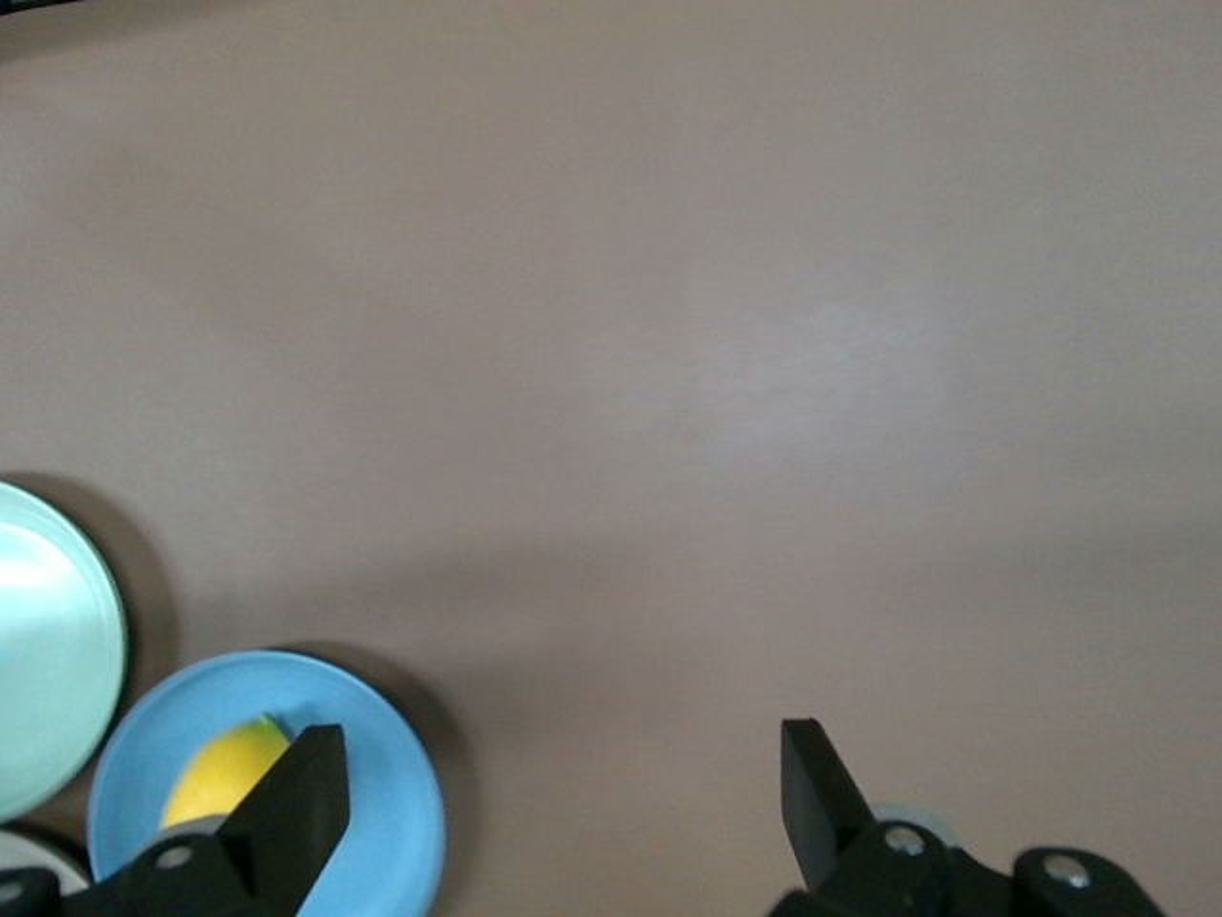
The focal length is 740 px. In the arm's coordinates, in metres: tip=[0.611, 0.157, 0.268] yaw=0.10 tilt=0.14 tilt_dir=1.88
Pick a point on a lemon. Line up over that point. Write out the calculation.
Lemon: pixel (226, 768)
Going straight down, the gripper lands at: (607, 575)
Gap right in the picture ≈ -0.197 m
Gap up in the picture ≈ -0.092 m
Picture right, in the arm's axes = (cos(yaw), sin(yaw)) = (cos(0.10), sin(0.10)) = (0.995, 0.100)
Picture up, in the arm's axes = (-sin(yaw), cos(yaw)) = (-0.100, 0.995)
Move = gap right * picture right + gap up * picture up = -0.197 * (0.995, 0.100) + (-0.092) * (-0.100, 0.995) = (-0.187, -0.111) m
Goal = tip + move = (0.611, 0.157) + (-0.187, -0.111) = (0.424, 0.046) m
Length of the move = sqrt((-0.187)^2 + (-0.111)^2) = 0.217 m
Lined up before the move (within 0.02 m)? 0.217 >= 0.02, so no
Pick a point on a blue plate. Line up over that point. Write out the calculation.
Blue plate: pixel (384, 870)
Going straight down, the gripper lands at: (607, 575)
Gap right in the picture ≈ -0.127 m
Gap up in the picture ≈ -0.163 m
Picture right, in the arm's axes = (cos(yaw), sin(yaw)) = (cos(0.10), sin(0.10)) = (0.995, 0.100)
Picture up, in the arm's axes = (-sin(yaw), cos(yaw)) = (-0.100, 0.995)
Move = gap right * picture right + gap up * picture up = -0.127 * (0.995, 0.100) + (-0.163) * (-0.100, 0.995) = (-0.110, -0.175) m
Goal = tip + move = (0.611, 0.157) + (-0.110, -0.175) = (0.501, -0.018) m
Length of the move = sqrt((-0.110)^2 + (-0.175)^2) = 0.207 m
Lined up before the move (within 0.02 m)? 0.207 >= 0.02, so no
